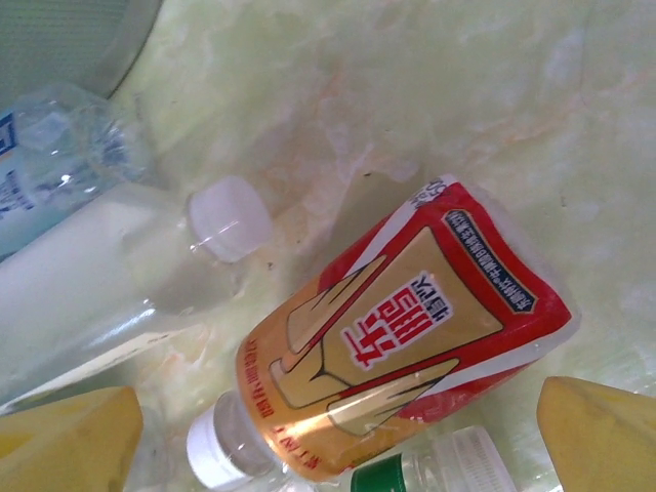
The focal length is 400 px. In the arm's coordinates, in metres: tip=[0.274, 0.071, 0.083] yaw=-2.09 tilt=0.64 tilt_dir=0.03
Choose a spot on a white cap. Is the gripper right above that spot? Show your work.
White cap: at (231, 220)
Spot straight below the gripper: (359, 386)
Gap right in the picture ≈ -0.053 m
Gap up in the picture ≈ 0.052 m
Picture right, in the arm's axes = (cos(yaw), sin(yaw)) = (cos(-2.09), sin(-2.09)) = (-0.496, -0.868)
Picture up, in the arm's axes = (-sin(yaw), cos(yaw)) = (0.868, -0.496)
Move = gap right * picture right + gap up * picture up = -0.053 * (-0.496, -0.868) + 0.052 * (0.868, -0.496) = (0.071, 0.020) m
New position = tip + move = (0.274, 0.071) + (0.071, 0.020) = (0.345, 0.091) m
Length of the move = sqrt(0.071^2 + 0.020^2) = 0.074 m
Lined up (within 0.02 m)? 0.074 >= 0.02, so no
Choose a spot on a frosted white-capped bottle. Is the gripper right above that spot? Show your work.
Frosted white-capped bottle: at (110, 282)
Spot straight below the gripper: (359, 386)
Gap right in the picture ≈ -0.091 m
Gap up in the picture ≈ 0.031 m
Picture right, in the arm's axes = (cos(yaw), sin(yaw)) = (cos(-2.09), sin(-2.09)) = (-0.496, -0.868)
Picture up, in the arm's axes = (-sin(yaw), cos(yaw)) = (0.868, -0.496)
Move = gap right * picture right + gap up * picture up = -0.091 * (-0.496, -0.868) + 0.031 * (0.868, -0.496) = (0.072, 0.064) m
New position = tip + move = (0.274, 0.071) + (0.072, 0.064) = (0.346, 0.135) m
Length of the move = sqrt(0.072^2 + 0.064^2) = 0.096 m
Lined up (within 0.02 m)? 0.096 >= 0.02, so no
